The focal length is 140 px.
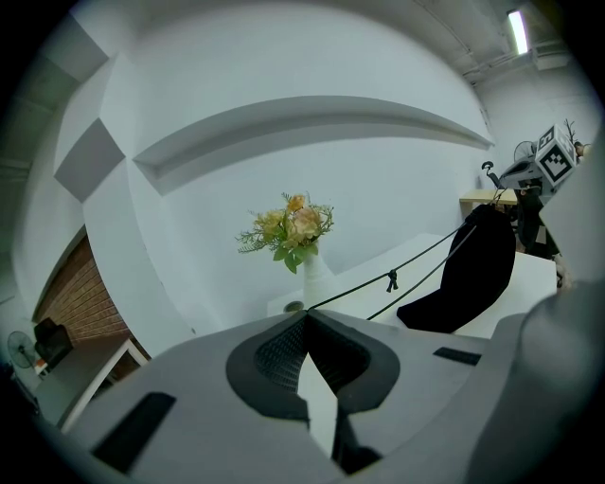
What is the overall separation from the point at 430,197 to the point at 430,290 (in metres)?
0.978

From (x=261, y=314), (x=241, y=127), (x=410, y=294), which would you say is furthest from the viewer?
(x=261, y=314)

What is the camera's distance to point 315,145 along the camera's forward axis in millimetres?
617

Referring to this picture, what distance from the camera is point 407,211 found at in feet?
2.657

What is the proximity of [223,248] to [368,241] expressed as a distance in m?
0.748

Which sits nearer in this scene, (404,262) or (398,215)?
(404,262)

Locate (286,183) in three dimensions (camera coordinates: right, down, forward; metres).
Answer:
(-0.073, -0.266, 0.618)

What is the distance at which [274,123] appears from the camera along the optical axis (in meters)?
0.553

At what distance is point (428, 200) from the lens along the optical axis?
0.853 m

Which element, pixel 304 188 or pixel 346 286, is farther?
pixel 304 188

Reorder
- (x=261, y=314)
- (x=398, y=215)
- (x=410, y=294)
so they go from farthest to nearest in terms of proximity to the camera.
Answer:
(x=398, y=215) > (x=261, y=314) > (x=410, y=294)

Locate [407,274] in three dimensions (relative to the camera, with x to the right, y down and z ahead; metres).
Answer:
(0.337, 0.104, 0.393)

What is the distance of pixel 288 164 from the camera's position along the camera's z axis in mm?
605

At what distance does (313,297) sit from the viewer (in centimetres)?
33.4

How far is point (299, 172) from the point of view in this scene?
2.044ft

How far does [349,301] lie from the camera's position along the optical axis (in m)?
0.381

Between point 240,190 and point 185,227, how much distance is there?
309 millimetres

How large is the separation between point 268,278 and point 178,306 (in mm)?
402

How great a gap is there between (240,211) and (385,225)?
790 millimetres

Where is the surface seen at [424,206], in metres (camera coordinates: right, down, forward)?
(0.900, -0.259, 0.849)

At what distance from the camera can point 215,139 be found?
0.507 m

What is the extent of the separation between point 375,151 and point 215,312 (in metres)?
1.235

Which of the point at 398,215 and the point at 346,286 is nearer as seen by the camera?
the point at 346,286
